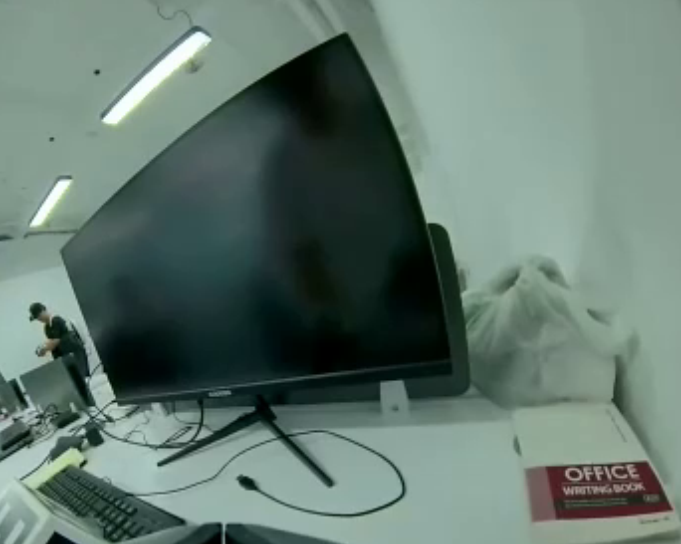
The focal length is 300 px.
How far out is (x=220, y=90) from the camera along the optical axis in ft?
10.030

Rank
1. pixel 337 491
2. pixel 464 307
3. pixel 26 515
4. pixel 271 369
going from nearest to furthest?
pixel 26 515 → pixel 337 491 → pixel 271 369 → pixel 464 307

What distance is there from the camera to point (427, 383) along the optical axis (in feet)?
1.379

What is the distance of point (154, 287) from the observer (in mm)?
389

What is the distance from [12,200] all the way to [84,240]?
14.505 ft

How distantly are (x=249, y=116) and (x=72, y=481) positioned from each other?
65.5 centimetres

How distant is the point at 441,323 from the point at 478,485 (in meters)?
0.166

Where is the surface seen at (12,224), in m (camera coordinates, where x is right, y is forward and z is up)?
(-4.565, 2.893, 1.165)

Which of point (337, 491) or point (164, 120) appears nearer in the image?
point (337, 491)

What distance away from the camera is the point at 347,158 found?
1.028ft

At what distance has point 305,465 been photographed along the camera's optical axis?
0.339 meters

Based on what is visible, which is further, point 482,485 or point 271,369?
point 271,369

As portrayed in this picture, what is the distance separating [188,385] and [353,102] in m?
0.425

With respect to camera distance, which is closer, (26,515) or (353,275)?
(26,515)

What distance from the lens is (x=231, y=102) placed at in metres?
0.335

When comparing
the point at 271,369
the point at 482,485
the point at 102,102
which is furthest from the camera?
the point at 102,102

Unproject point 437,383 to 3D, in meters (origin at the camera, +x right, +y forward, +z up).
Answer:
(0.140, 0.416, -0.146)

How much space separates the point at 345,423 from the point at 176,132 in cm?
408.8

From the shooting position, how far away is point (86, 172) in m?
3.167

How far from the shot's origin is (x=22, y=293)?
2834 mm

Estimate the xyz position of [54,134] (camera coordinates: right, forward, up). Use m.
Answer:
(-2.773, 2.333, 1.762)

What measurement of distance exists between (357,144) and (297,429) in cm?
38.8

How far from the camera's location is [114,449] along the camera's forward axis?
1.469ft
